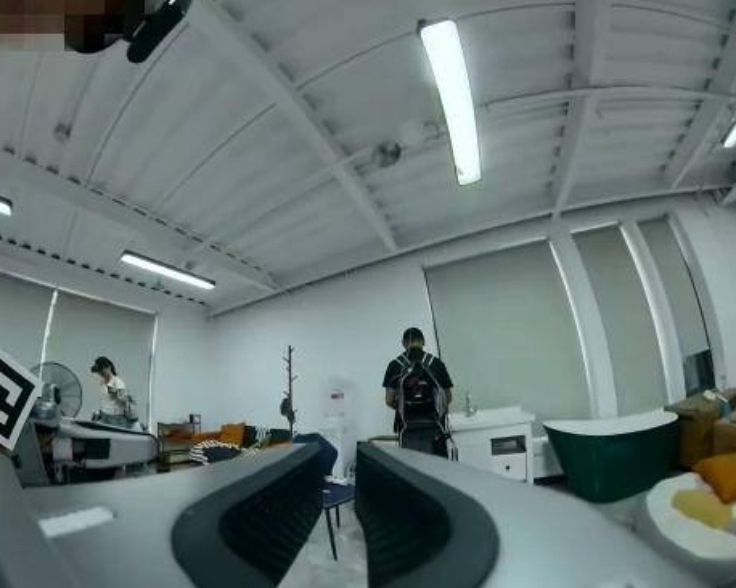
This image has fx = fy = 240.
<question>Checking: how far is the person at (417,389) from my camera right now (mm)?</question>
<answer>1578 mm</answer>
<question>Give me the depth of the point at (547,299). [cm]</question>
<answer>237.2 cm</answer>
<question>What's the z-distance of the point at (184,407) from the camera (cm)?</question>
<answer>317.2 cm</answer>
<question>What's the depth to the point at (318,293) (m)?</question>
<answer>3.374 m</answer>
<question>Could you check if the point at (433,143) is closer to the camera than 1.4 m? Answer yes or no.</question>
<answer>no</answer>
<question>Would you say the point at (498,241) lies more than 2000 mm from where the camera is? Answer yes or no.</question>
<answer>yes</answer>
